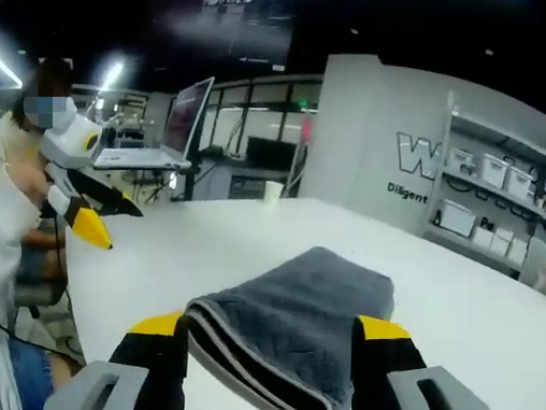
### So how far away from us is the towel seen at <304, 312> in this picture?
~24.7 cm.

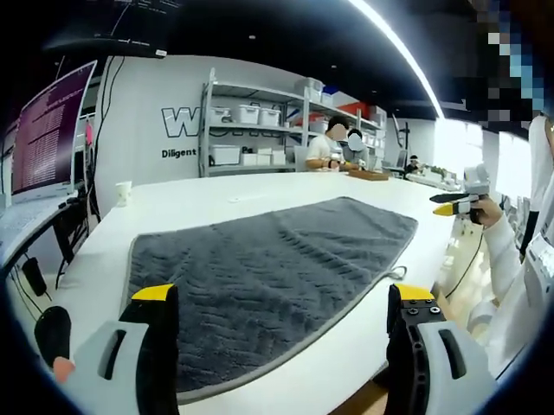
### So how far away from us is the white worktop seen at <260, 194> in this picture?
~71.0 cm.

